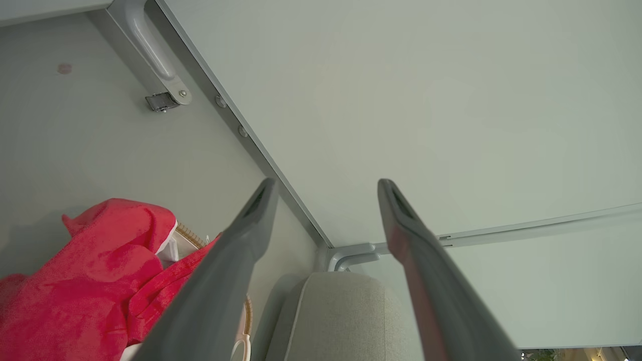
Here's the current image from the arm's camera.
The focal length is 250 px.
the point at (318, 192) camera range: 781 mm.
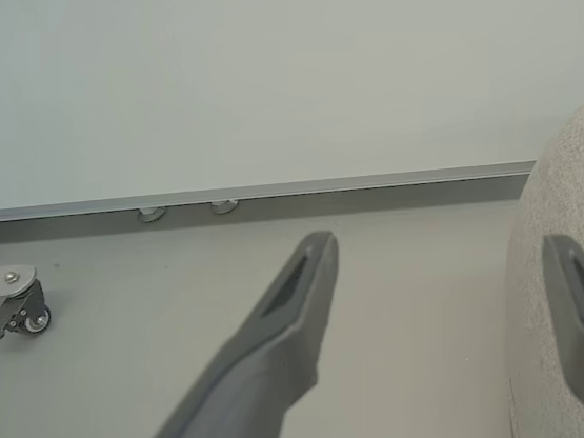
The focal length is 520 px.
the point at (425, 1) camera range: 479 mm.
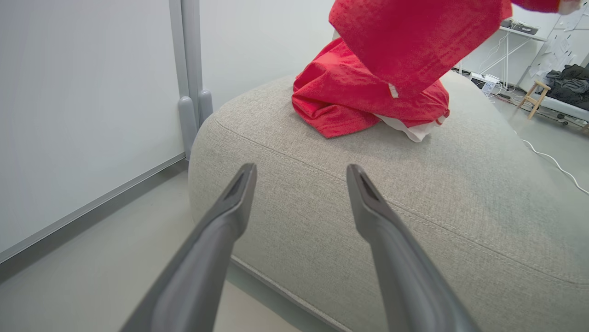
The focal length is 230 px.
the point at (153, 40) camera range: 438 mm.
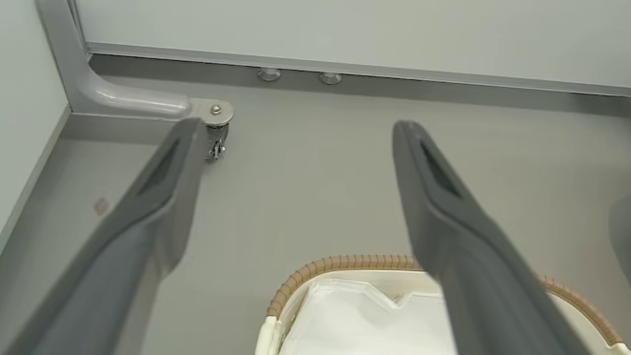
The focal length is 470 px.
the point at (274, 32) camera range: 652 mm.
